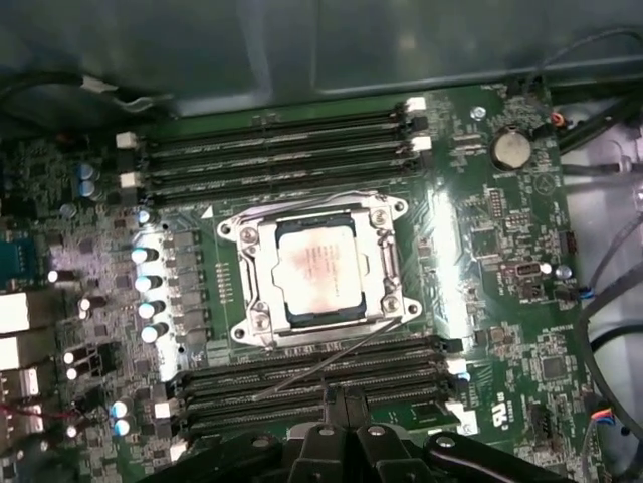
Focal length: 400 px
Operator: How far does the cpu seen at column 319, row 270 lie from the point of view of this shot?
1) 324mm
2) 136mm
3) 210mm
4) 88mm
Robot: 3
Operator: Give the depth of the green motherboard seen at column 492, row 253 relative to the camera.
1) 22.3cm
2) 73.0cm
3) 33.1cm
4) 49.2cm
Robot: 1
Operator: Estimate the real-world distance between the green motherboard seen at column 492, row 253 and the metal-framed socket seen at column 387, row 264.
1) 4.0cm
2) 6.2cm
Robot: 2
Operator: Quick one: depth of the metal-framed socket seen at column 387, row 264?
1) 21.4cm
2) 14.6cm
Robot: 1
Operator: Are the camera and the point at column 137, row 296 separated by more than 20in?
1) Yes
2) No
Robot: 2
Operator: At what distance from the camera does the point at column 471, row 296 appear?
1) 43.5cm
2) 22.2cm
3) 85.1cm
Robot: 2
